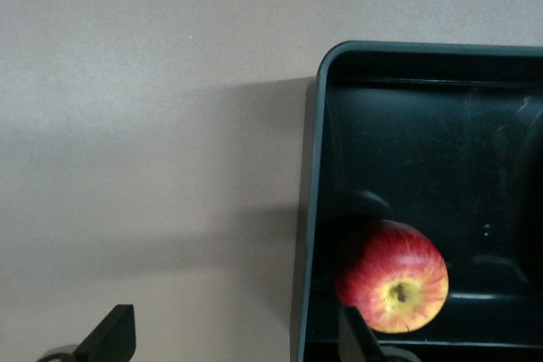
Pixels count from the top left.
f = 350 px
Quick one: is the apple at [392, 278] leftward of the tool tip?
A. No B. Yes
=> A.
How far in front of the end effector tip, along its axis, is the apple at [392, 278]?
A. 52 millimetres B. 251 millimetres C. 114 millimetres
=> A.
